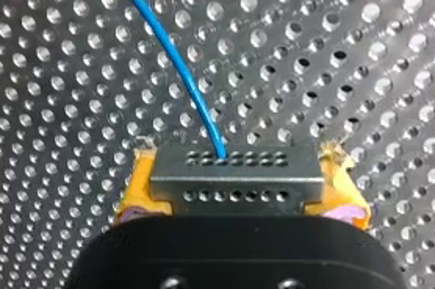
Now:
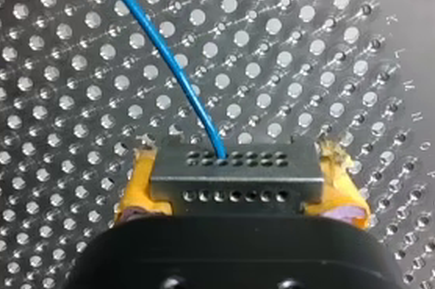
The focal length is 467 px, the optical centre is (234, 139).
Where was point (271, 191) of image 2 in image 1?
moved
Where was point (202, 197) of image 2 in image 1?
moved
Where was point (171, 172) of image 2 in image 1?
moved
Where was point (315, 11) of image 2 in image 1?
out of view
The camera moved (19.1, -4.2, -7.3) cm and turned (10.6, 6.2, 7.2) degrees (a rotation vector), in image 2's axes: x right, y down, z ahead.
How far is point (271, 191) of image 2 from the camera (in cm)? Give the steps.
Same point in image 1: it moved, so can't triangulate
Depth by eye ≈ 12.0 cm
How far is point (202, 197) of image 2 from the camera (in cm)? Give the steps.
Same point in image 1: it moved, so can't triangulate
Depth by eye ≈ 12.3 cm
